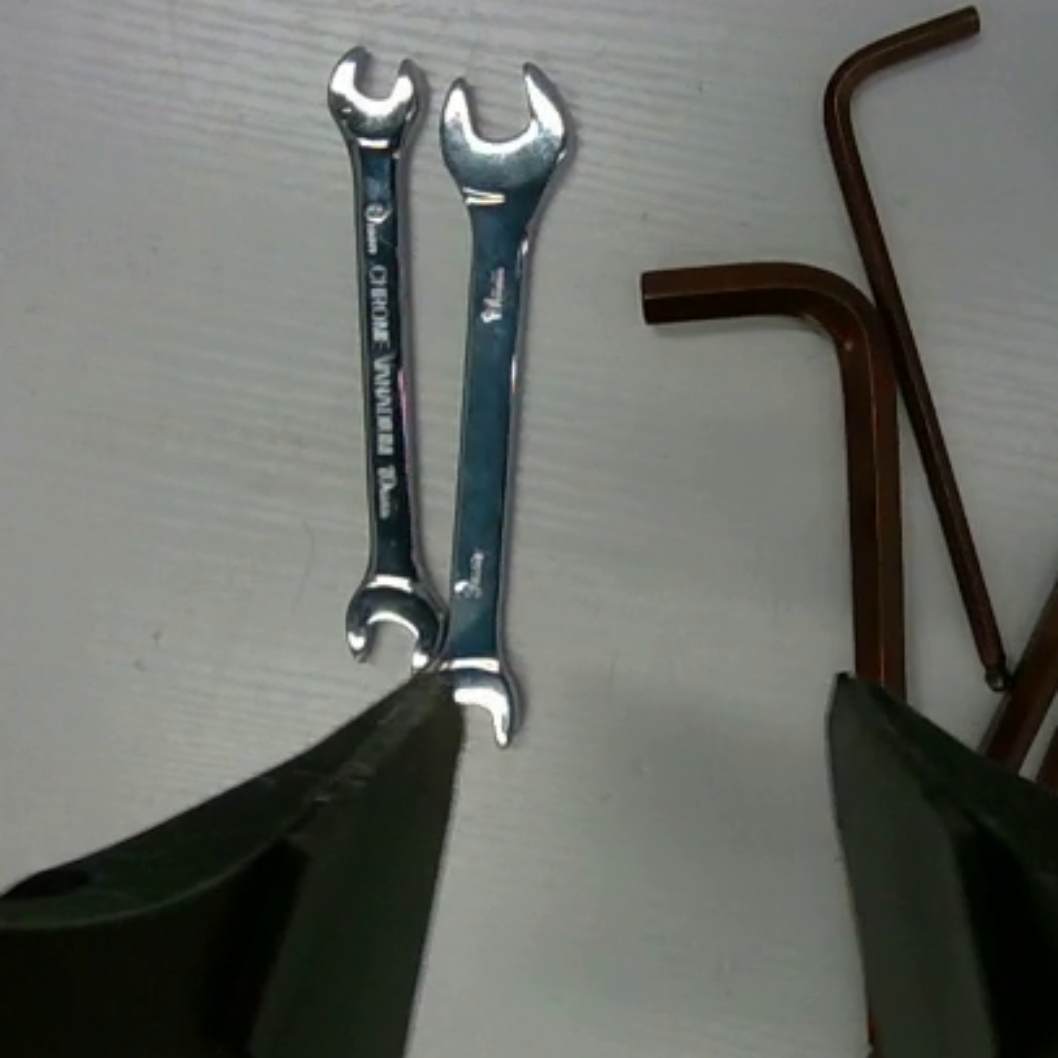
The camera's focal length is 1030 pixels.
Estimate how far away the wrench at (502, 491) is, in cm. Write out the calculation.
Actual span ≈ 12.0 cm
Edges: (501, 744), (504, 141)
Span in the image = sqrt((504 - 501)^2 + (744 - 141)^2) = 603 px
Depth = focal length * actual span / span in the image = 1030 * 12.0 / 603 = 20.5 cm
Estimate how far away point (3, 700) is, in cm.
22.4
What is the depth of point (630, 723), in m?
0.214
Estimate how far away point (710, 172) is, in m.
0.192
